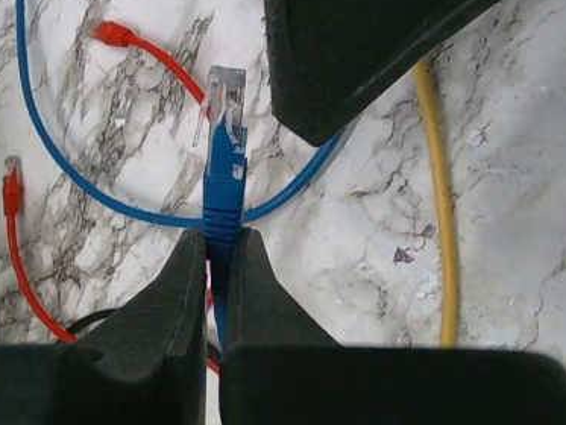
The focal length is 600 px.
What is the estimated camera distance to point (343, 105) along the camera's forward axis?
0.110 meters

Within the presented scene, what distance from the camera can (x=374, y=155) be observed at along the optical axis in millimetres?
283

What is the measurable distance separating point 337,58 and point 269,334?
0.050m

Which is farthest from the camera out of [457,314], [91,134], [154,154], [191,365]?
[91,134]

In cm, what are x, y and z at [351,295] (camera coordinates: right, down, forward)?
(3.2, 3.9, 29.1)

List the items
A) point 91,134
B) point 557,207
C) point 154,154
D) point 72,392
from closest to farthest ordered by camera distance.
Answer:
point 72,392 < point 557,207 < point 154,154 < point 91,134

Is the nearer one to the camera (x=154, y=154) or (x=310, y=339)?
(x=310, y=339)

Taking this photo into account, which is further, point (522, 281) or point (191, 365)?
point (522, 281)

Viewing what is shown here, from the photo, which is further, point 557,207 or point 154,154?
point 154,154

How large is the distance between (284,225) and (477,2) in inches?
8.69

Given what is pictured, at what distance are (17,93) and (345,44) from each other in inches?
15.22

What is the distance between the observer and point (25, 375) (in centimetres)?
3.4

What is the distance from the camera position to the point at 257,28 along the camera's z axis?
31.4cm

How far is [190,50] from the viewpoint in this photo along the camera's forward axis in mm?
338

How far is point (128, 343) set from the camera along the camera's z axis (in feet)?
0.259

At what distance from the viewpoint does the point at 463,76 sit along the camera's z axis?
26.0 centimetres

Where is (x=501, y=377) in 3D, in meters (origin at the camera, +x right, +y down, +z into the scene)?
(0.012, 0.009, 0.035)

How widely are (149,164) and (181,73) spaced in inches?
2.39

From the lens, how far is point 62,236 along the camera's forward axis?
1.306ft

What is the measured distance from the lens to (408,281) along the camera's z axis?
0.904 feet

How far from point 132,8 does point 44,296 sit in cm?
20.5

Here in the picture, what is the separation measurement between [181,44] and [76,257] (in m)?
0.158

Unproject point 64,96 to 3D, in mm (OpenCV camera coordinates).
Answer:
(-150, -80, 396)
